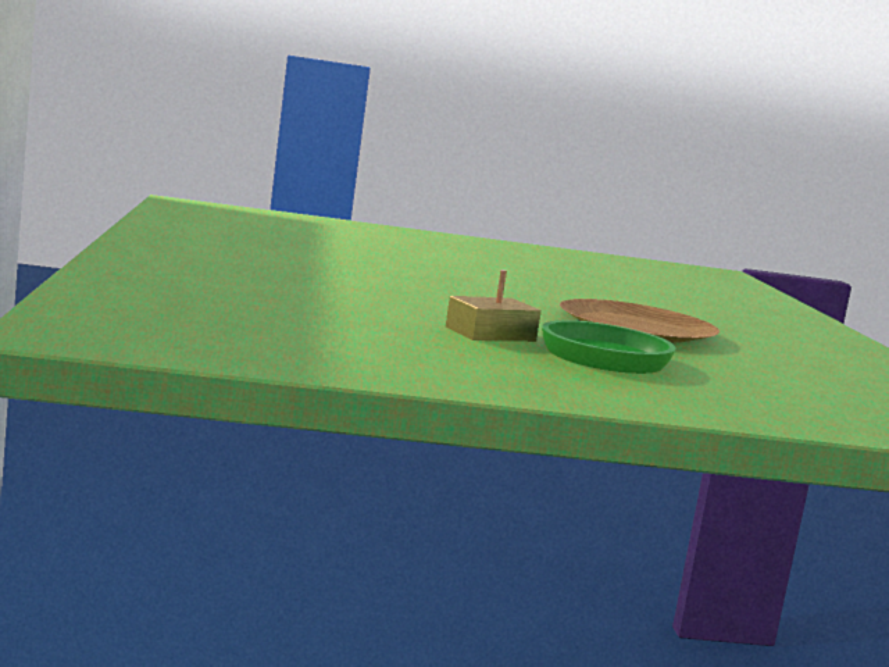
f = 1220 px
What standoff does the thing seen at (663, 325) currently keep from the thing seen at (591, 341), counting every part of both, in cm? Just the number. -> 2.4
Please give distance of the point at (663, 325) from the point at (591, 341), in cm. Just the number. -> 15.0
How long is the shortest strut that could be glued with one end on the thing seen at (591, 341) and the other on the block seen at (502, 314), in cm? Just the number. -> 0.5
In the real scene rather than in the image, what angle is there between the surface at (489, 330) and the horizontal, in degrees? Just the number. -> 90
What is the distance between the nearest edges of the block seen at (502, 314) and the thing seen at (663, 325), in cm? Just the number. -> 7.3
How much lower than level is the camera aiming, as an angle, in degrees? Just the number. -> 12
